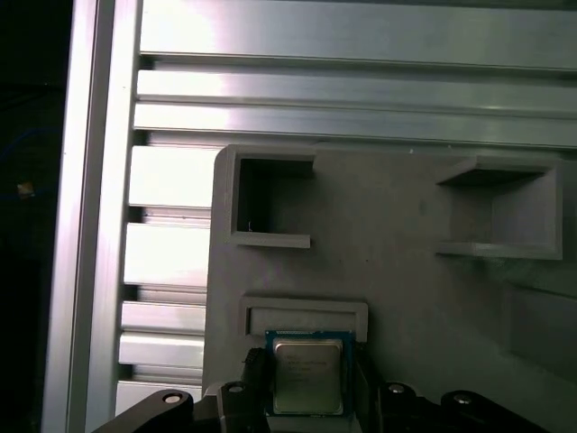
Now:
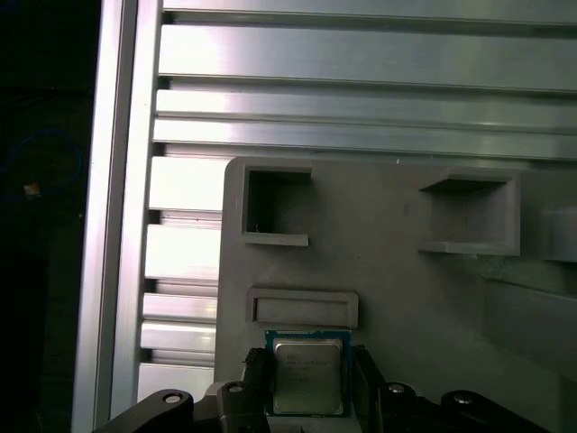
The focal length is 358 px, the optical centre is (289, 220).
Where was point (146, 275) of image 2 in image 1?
[125, 280]
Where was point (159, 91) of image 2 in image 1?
[140, 72]
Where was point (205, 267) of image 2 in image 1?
[192, 271]
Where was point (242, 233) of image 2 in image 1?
[233, 232]
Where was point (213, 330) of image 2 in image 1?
[201, 343]
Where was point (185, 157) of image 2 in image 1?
[170, 146]
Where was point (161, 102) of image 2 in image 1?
[143, 84]
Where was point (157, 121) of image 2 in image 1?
[138, 106]
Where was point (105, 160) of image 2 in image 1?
[78, 149]
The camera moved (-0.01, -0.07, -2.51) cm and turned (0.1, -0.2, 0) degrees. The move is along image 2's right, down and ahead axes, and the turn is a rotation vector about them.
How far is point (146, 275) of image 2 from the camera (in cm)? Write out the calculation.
In image 1: (125, 280)
Lens distortion: small
Corrected for the turn = (125, 280) rotated by (-0.1, 0.2, 0) degrees = (126, 281)
Shift in x = 126 - 146 = -20 px
Pixels from centre = 126 - 289 = -163 px
Depth = (focal length * move right - pixels from centre * move ahead) / shift = (358 * (-0.01) - (-163) * (-2.51)) / (-20) = (-3.58 - 409.13) / (-20) = -412.71 / (-20) = 20.6 cm
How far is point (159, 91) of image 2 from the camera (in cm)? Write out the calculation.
In image 1: (140, 72)
Lens distortion: small
Corrected for the turn = (140, 72) rotated by (-0.1, 0.2, 0) degrees = (142, 73)
Shift in y = 73 - 91 = -18 px
Pixels from centre = 73 - 220 = -147 px
Depth = (focal length * move down - pixels from centre * move ahead) / shift = (358 * (-0.07) - (-147) * (-2.51)) / (-18) = (-25.06 - 368.97) / (-18) = -394.03 / (-18) = 21.9 cm
